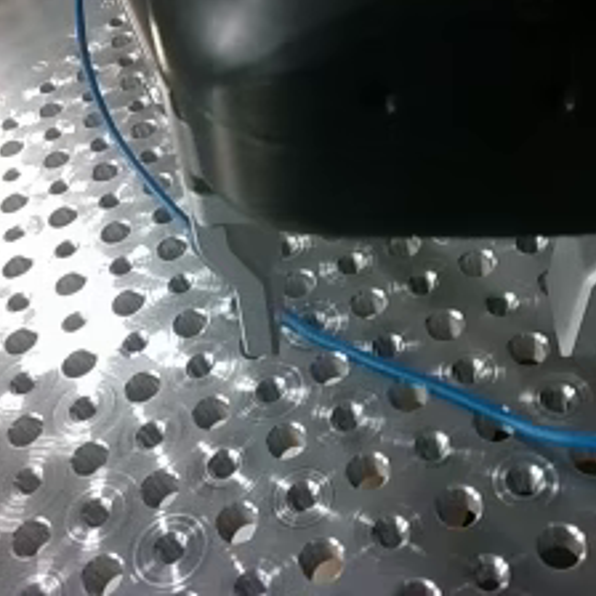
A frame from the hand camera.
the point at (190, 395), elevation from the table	0 millimetres
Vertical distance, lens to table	150 millimetres
